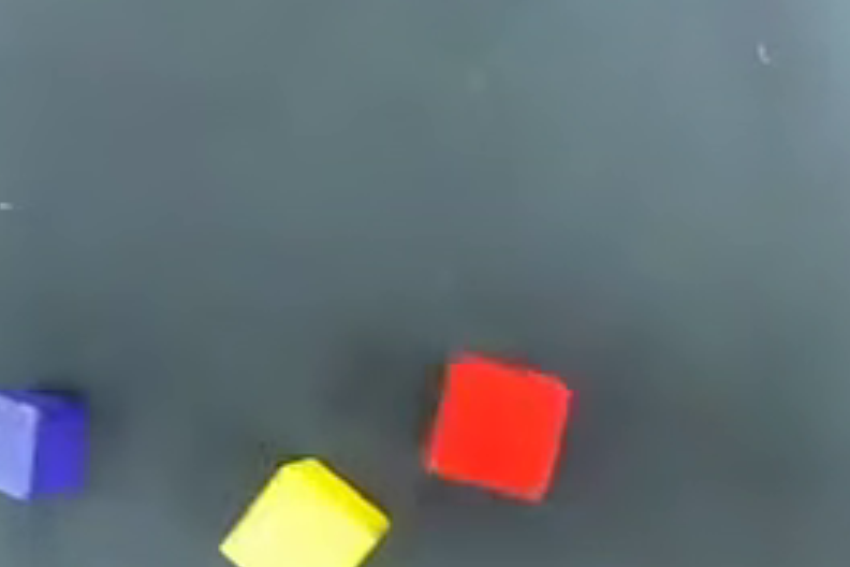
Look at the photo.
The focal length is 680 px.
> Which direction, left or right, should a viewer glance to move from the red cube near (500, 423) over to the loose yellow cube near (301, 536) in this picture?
Left
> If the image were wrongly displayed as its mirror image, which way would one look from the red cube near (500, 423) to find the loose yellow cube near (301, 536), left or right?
Right
